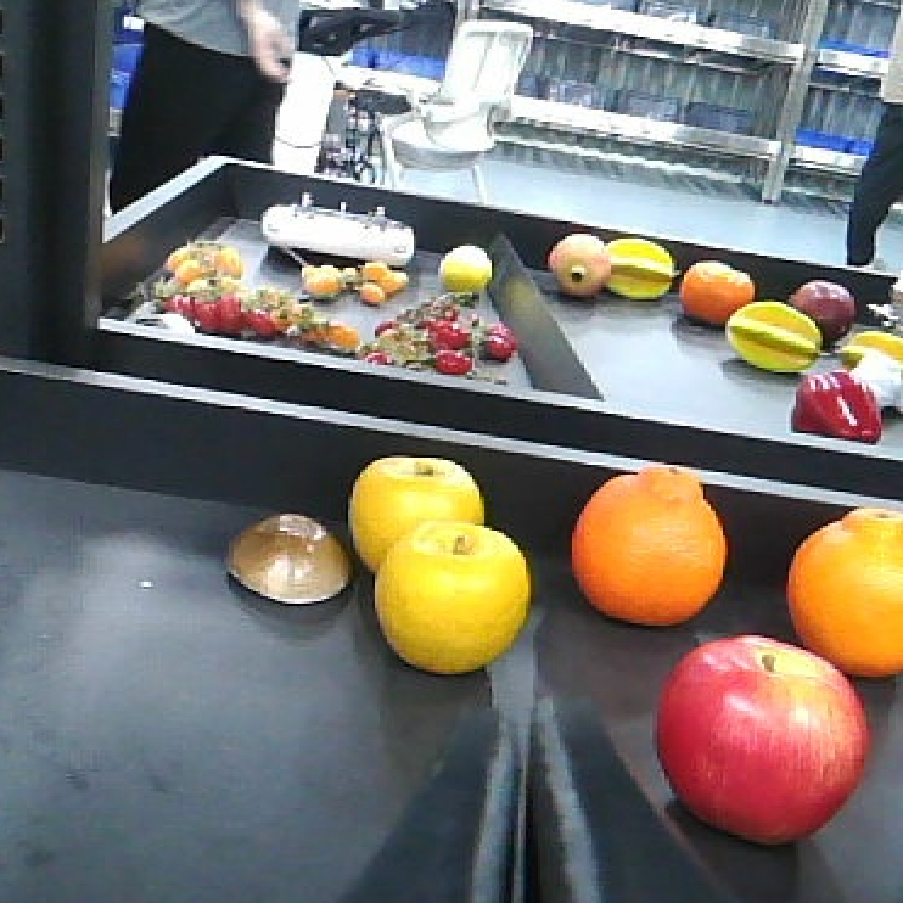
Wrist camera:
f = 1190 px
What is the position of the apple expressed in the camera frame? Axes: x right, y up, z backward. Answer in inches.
4.5, -4.2, -20.9
